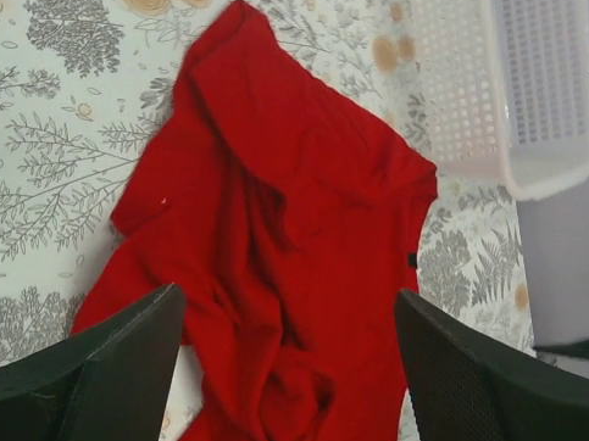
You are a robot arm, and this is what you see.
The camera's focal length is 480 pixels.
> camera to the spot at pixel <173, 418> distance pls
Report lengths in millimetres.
331 mm
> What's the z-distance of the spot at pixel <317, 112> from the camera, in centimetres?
42 cm
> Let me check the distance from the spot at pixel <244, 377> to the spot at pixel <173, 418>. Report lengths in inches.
2 in
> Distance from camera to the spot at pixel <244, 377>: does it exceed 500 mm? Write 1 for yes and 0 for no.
0
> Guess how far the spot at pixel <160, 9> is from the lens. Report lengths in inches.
13 in
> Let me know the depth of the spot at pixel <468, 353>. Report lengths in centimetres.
9 cm
